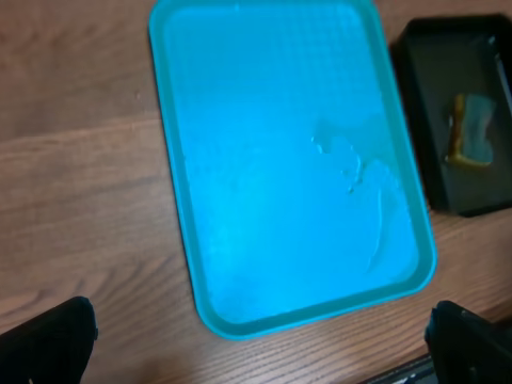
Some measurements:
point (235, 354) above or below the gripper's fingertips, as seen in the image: below
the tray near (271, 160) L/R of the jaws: right
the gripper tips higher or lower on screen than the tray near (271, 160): lower
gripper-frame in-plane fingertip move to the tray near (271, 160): 0.012 m to the right / 0.077 m down
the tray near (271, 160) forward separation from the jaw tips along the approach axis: 0.325 m
